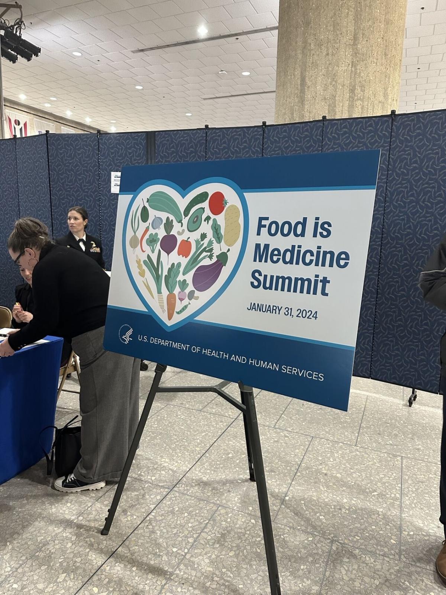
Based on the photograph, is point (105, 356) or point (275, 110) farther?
point (275, 110)

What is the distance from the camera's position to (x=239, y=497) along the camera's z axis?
2025 millimetres

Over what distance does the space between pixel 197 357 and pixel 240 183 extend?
2.07 ft

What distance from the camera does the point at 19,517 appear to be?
1.86 meters

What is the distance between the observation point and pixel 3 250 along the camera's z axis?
484 centimetres

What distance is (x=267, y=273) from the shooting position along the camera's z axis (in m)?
1.28

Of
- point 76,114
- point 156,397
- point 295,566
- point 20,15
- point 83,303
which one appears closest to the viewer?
point 295,566

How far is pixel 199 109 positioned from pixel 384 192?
9.22 metres

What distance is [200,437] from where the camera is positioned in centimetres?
259

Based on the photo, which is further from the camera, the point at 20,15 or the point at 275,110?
the point at 20,15

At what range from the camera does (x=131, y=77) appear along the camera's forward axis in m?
8.52

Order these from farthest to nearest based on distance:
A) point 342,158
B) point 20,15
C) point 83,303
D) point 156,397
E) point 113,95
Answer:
point 113,95
point 20,15
point 156,397
point 83,303
point 342,158

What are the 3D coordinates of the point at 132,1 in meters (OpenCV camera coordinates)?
(-1.30, -4.27, 5.63)

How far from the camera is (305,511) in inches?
76.6

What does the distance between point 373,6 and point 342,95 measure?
75 centimetres

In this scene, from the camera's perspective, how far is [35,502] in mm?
1955

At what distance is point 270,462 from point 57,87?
33.3 feet

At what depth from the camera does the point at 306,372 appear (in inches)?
47.8

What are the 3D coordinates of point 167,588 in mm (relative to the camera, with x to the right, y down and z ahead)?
(-217, 1127, 1516)

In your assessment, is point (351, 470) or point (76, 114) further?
point (76, 114)

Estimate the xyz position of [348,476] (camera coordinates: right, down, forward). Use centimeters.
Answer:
(71, 102, 223)

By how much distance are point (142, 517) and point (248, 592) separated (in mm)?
619

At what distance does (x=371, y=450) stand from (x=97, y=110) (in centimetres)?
1174
